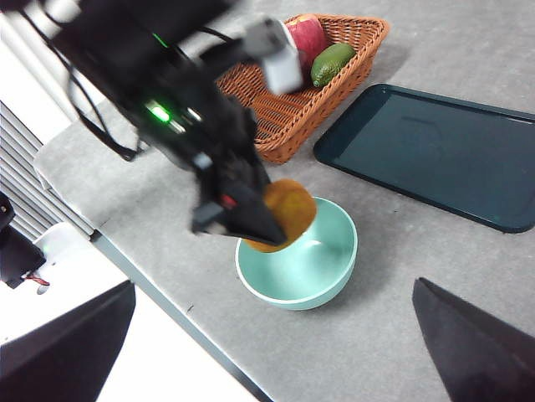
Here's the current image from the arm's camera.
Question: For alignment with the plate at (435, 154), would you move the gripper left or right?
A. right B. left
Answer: A

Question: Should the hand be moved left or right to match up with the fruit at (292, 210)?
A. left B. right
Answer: B

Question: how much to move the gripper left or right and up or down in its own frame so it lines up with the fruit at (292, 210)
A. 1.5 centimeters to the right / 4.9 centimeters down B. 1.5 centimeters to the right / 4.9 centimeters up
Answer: A

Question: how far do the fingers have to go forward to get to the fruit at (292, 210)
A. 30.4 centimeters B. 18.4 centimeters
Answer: B

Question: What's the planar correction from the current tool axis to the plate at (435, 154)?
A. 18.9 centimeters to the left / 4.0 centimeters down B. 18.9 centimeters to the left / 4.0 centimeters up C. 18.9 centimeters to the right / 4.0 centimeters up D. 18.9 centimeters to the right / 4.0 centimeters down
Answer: D

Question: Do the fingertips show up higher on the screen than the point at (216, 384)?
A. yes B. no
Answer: A

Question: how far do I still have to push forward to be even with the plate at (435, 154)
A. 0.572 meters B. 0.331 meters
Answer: B

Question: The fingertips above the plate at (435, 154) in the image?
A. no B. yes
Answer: A

